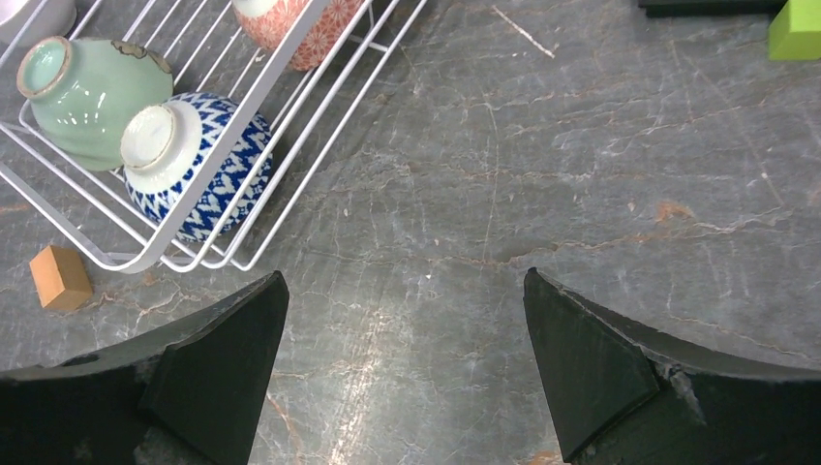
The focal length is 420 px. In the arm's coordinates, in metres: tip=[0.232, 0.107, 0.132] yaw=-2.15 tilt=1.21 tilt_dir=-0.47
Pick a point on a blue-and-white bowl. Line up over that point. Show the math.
Blue-and-white bowl: at (175, 130)
Spot straight below the gripper: (461, 317)
Offset right in the picture: about -0.168 m
Offset up in the picture: about 0.117 m
Picture right, in the arm's axes = (cos(yaw), sin(yaw)) = (cos(-2.15), sin(-2.15)) = (-0.547, -0.837)
Picture up, in the arm's axes = (-sin(yaw), cos(yaw)) = (0.837, -0.547)
Move = offset right * picture right + offset up * picture up = -0.168 * (-0.547, -0.837) + 0.117 * (0.837, -0.547) = (0.190, 0.077) m
New position = tip + move = (0.232, 0.107) + (0.190, 0.077) = (0.422, 0.184) m
Distance to move = sqrt(0.190^2 + 0.077^2) = 0.205 m
Lined up already (within 0.02 m)? 0.205 >= 0.02, so no
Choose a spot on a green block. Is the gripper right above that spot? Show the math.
Green block: at (796, 24)
Spot straight below the gripper: (461, 317)
Offset right in the picture: about 0.201 m
Offset up in the picture: about 0.154 m
Picture right, in the arm's axes = (cos(yaw), sin(yaw)) = (cos(-2.15), sin(-2.15)) = (-0.547, -0.837)
Picture up, in the arm's axes = (-sin(yaw), cos(yaw)) = (0.837, -0.547)
Move = offset right * picture right + offset up * picture up = 0.201 * (-0.547, -0.837) + 0.154 * (0.837, -0.547) = (0.019, -0.252) m
New position = tip + move = (0.232, 0.107) + (0.019, -0.252) = (0.251, -0.145) m
Distance to move = sqrt(0.019^2 + (-0.252)^2) = 0.253 m
Lined up (within 0.02 m)? 0.253 >= 0.02, so no
